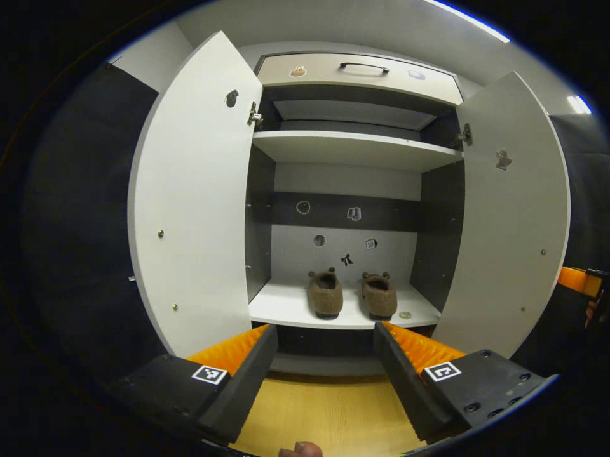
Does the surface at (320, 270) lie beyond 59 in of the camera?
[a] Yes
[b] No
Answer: b
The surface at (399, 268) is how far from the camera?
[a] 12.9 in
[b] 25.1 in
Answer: b
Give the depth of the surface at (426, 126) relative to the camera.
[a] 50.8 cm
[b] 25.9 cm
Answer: a
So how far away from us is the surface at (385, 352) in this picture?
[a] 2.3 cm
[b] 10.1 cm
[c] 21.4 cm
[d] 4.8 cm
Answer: b
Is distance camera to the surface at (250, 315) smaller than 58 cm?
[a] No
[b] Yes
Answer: b
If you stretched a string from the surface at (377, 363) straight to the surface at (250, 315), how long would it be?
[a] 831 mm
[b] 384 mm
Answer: b
